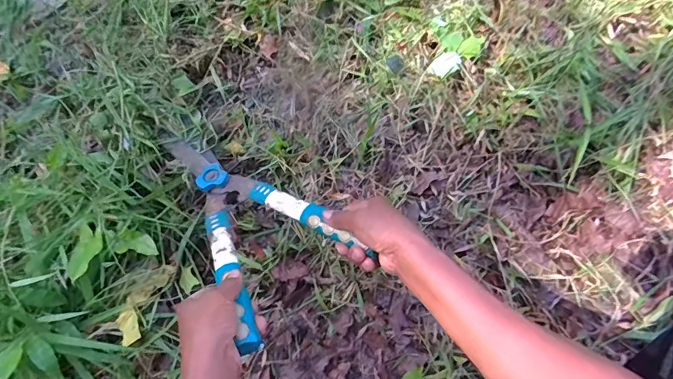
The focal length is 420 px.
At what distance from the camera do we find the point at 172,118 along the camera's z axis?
687 mm

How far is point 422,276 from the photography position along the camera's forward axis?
391 mm

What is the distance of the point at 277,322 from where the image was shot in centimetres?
64.1

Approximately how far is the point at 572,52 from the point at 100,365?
881 millimetres

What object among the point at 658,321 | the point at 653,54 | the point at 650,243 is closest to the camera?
the point at 658,321

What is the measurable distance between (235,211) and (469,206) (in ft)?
1.24

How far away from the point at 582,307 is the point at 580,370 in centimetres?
35.4

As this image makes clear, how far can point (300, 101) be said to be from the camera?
74.6 cm

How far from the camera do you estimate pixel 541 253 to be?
62.0 centimetres

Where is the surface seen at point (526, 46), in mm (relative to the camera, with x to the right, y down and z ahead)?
(327, -245, 725)

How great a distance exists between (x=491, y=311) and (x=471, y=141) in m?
0.39

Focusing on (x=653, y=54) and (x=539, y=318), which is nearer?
(x=539, y=318)

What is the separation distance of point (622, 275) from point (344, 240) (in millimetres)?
437

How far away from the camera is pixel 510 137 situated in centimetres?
67.4

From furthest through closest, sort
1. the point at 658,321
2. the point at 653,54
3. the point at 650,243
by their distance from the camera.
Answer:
1. the point at 653,54
2. the point at 650,243
3. the point at 658,321

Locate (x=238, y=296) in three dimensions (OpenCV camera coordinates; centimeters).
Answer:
(-10.0, 10.9, 42.6)

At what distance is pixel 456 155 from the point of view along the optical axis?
0.69 m

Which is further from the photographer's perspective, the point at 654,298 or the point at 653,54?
the point at 653,54

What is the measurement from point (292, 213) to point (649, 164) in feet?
1.93

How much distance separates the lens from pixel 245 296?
43.4cm

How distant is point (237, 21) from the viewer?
783 millimetres

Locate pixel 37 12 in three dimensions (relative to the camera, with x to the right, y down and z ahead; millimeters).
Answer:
(-607, -360, 856)
